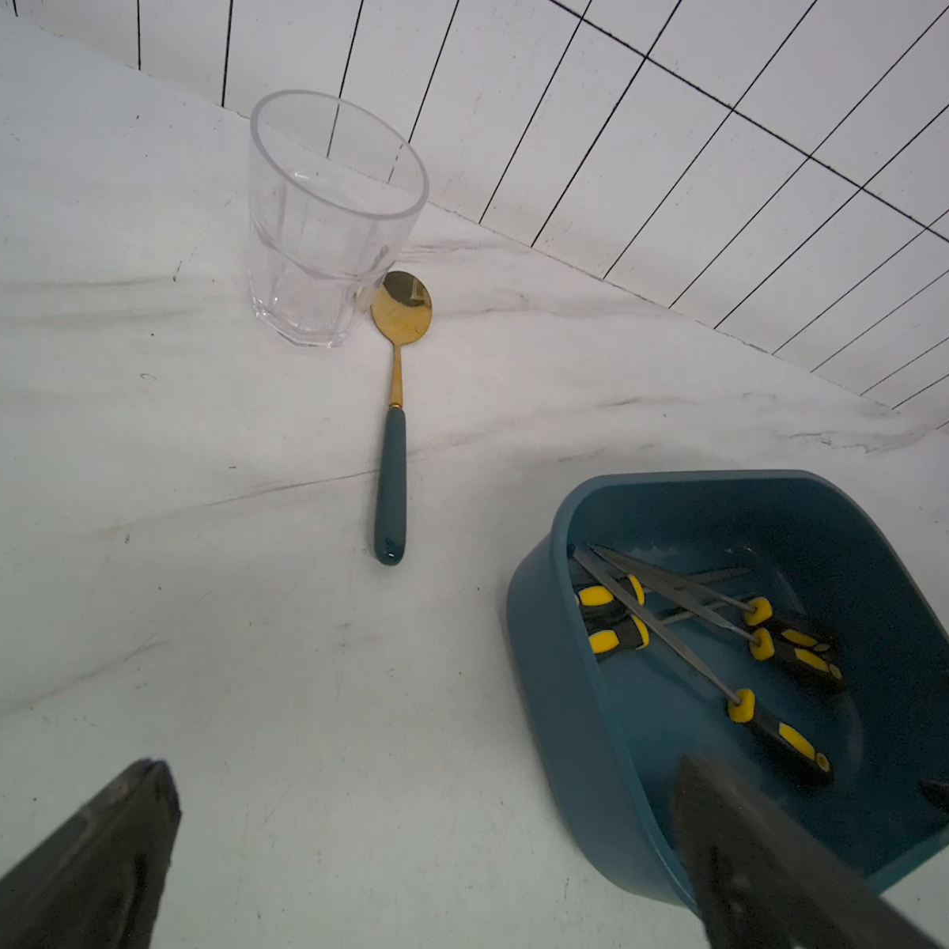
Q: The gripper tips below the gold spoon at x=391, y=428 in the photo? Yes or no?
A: Yes.
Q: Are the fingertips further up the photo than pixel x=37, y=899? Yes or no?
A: Yes.
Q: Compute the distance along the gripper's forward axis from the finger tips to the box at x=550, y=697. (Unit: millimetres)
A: Approx. 94 mm.
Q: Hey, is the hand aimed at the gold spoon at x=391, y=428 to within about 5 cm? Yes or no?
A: Yes
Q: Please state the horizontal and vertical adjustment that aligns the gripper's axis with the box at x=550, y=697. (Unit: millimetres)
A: Move 58 mm to the right and 85 mm down.
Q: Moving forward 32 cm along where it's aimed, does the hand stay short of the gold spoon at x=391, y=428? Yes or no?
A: No
